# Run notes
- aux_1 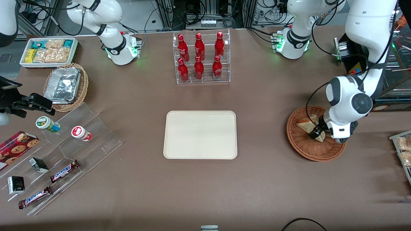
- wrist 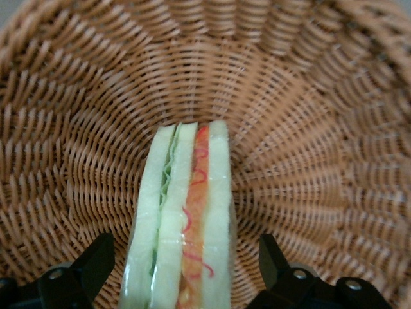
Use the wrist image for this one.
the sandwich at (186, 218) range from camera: 12 cm
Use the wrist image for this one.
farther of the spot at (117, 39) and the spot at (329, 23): The spot at (117, 39)
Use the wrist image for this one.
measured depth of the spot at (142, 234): 13 cm
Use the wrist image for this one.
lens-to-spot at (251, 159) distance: 18 cm
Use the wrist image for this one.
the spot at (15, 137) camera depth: 16 cm
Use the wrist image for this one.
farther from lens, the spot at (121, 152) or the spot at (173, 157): The spot at (121, 152)
